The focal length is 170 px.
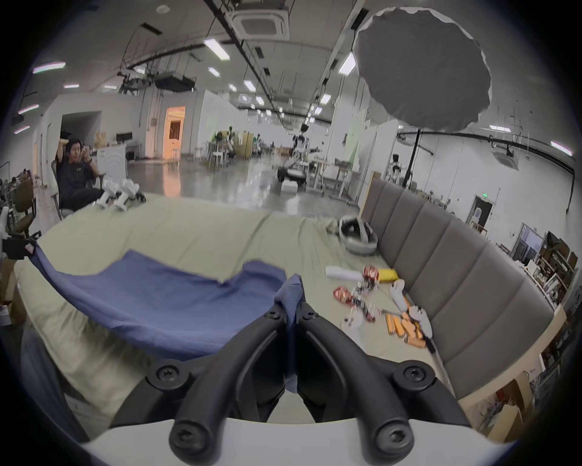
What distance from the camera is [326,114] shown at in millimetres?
5873

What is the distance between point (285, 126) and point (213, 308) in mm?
7439

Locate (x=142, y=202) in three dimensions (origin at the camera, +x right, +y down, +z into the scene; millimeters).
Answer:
(-966, -199, 834)

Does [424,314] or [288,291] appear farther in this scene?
[424,314]

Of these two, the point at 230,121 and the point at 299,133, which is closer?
the point at 299,133

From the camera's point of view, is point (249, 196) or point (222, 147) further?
point (222, 147)

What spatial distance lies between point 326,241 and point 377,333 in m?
0.51

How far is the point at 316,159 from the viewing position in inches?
151.68

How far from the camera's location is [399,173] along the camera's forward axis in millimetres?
4161

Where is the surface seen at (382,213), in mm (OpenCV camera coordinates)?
(483, -105, 824)

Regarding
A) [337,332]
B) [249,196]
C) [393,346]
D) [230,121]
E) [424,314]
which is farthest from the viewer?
[230,121]

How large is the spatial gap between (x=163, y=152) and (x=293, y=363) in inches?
317.93

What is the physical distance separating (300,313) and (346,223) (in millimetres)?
894

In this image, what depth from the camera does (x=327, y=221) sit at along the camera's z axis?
1048mm

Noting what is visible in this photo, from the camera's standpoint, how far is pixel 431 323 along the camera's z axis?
15.49 inches

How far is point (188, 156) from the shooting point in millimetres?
5660

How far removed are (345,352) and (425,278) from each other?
0.63 metres

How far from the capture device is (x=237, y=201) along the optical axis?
262.2cm

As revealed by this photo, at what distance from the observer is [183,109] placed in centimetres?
481.0

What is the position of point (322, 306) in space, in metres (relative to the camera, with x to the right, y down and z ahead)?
(0.093, 0.218, 0.479)

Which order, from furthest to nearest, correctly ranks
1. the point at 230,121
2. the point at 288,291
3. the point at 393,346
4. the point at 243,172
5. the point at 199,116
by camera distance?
the point at 230,121
the point at 199,116
the point at 243,172
the point at 393,346
the point at 288,291

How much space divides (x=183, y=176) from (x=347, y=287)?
4.41m

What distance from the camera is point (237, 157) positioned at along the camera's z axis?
20.516 ft
